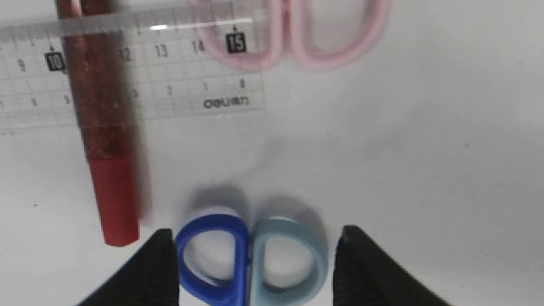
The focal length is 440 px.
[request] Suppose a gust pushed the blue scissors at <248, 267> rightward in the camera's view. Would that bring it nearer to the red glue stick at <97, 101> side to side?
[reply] no
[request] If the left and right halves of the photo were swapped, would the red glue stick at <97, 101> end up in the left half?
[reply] no
